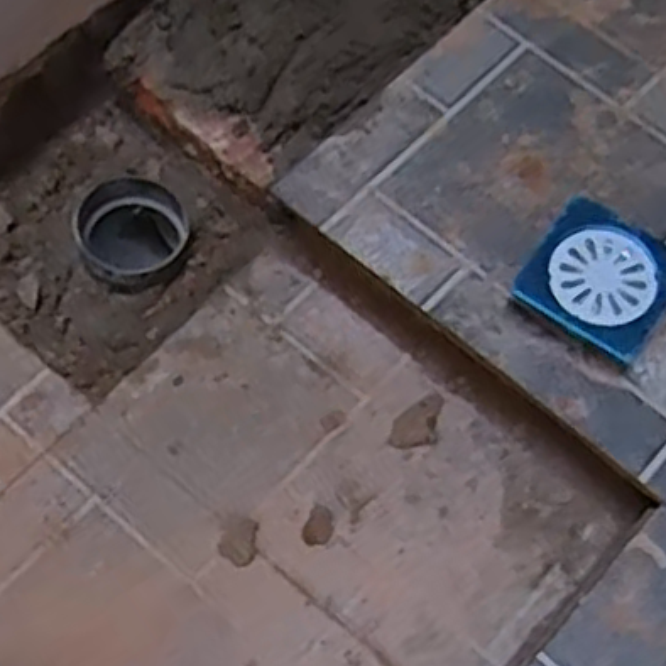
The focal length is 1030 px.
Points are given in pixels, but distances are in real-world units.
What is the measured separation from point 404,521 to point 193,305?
0.845ft

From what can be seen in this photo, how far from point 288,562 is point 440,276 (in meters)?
0.243

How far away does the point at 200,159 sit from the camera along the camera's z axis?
90.5 centimetres

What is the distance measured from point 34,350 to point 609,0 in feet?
1.891

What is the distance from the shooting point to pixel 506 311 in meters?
0.772

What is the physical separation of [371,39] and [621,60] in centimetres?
21.2

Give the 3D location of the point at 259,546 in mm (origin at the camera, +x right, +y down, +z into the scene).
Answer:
(-55, 160, 756)

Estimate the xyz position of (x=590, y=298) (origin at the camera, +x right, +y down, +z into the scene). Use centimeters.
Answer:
(18.5, -2.3, 74.6)

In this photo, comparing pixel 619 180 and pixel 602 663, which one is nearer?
pixel 602 663

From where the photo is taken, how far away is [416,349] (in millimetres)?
839

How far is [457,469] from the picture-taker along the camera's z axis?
0.797 m

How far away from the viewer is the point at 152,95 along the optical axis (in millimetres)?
908

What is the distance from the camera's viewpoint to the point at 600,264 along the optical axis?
2.486ft

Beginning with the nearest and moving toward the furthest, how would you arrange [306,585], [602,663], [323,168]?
1. [602,663]
2. [306,585]
3. [323,168]

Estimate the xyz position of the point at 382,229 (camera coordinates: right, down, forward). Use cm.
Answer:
(3.8, -7.7, 80.6)

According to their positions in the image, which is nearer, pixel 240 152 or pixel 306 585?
pixel 306 585

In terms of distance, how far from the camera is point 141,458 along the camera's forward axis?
2.596 feet

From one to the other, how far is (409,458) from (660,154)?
12.63 inches

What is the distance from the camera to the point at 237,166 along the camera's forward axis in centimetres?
88.3

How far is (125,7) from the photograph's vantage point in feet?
3.046

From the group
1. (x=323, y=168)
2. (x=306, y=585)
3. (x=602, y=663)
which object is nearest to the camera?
(x=602, y=663)

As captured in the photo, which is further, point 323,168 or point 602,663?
point 323,168

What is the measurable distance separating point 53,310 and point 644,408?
0.484m
